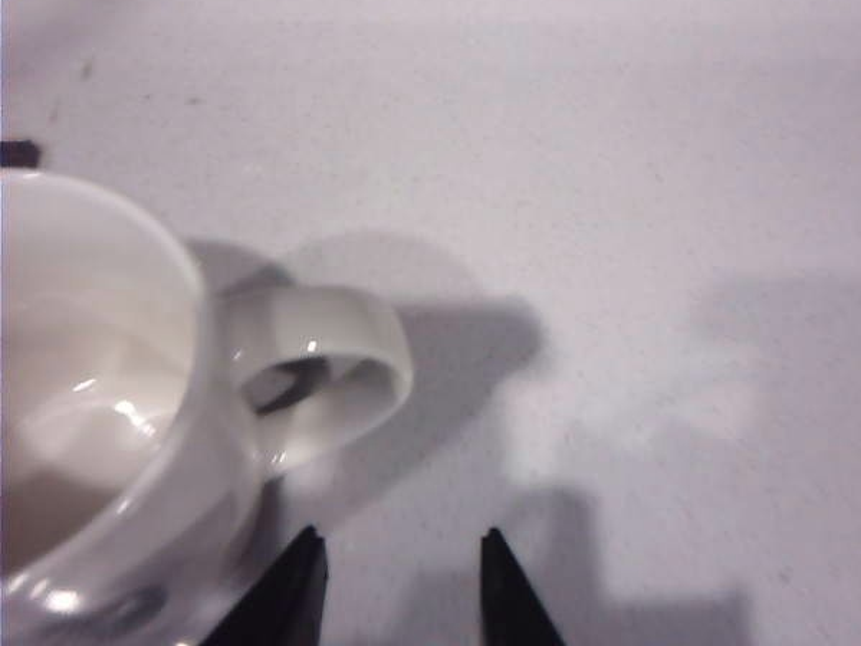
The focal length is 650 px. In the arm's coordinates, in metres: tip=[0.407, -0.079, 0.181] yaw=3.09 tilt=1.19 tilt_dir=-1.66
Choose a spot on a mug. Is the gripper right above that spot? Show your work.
Mug: at (86, 386)
Going straight down, the gripper lands: below the image
Gap right in the image: about -0.096 m
Gap up in the image: about 0.064 m
Image right, in the arm's axes = (cos(yaw), sin(yaw)) = (cos(3.09), sin(3.09)) = (-0.999, 0.052)
Image up, in the arm's axes = (-sin(yaw), cos(yaw)) = (-0.052, -0.999)
Move = gap right * image right + gap up * image up = -0.096 * (-0.999, 0.052) + 0.064 * (-0.052, -0.999) = (0.093, -0.069) m
New position = tip + move = (0.407, -0.079) + (0.093, -0.069) = (0.500, -0.148) m
Length of the move = sqrt(0.093^2 + (-0.069)^2) = 0.116 m
Lined up (within 0.02 m)? 0.116 >= 0.02, so no
